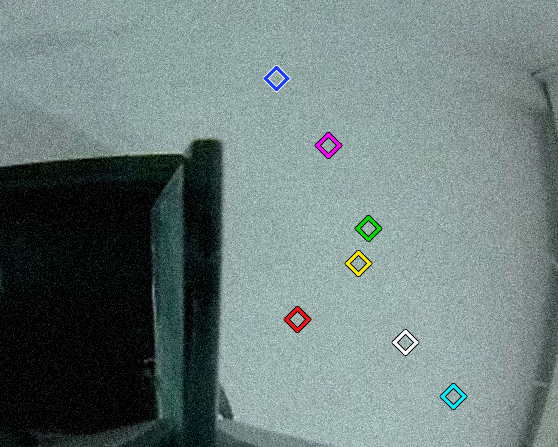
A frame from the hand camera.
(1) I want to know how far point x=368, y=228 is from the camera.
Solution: about 0.891 m
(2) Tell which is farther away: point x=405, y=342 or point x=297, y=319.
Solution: point x=405, y=342
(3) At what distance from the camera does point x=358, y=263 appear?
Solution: about 0.870 m
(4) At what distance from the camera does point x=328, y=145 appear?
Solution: about 0.863 m
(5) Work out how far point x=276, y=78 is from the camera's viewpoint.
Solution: about 0.824 m
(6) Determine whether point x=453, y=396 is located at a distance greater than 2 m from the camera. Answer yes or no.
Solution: no
